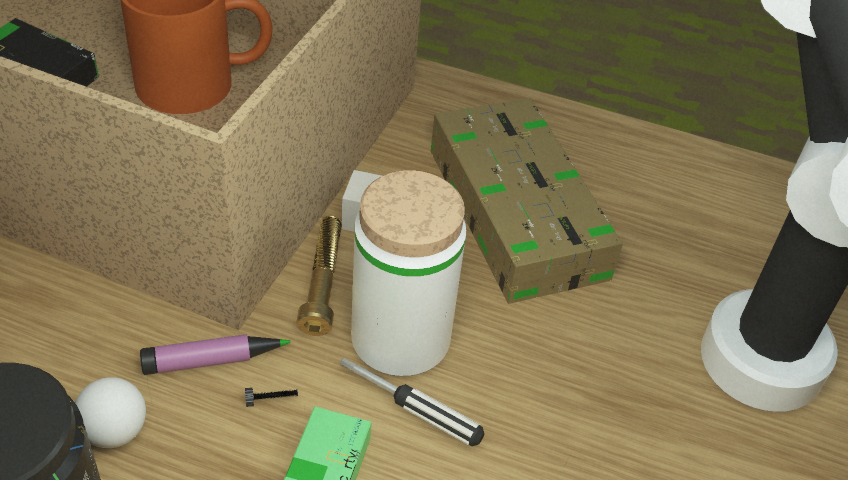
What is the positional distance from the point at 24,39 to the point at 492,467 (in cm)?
53.3

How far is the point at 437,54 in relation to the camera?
239.7 centimetres

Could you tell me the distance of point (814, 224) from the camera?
1.931 ft

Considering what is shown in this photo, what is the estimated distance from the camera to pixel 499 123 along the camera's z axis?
2.691ft

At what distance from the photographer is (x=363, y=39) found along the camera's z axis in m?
0.749

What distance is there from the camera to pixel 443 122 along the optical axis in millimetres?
816

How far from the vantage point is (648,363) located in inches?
28.34

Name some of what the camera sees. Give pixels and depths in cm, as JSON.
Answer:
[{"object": "bolt", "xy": [259, 396], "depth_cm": 67.0}, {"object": "ball", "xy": [111, 411], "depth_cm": 61.7}]

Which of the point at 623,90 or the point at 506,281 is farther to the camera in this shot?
the point at 623,90

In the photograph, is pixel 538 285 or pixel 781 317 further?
pixel 538 285

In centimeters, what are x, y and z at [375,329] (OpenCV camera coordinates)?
(-3.1, 5.7, 66.3)

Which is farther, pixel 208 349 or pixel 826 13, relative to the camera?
pixel 208 349

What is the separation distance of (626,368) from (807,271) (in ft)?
0.479

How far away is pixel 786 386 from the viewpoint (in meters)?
0.675

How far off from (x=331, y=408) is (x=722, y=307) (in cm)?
27.4

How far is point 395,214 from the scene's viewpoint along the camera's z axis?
0.615 metres

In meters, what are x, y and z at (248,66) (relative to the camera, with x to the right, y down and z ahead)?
(-0.153, -0.151, 0.909)

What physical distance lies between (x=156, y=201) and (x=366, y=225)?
14.1 cm
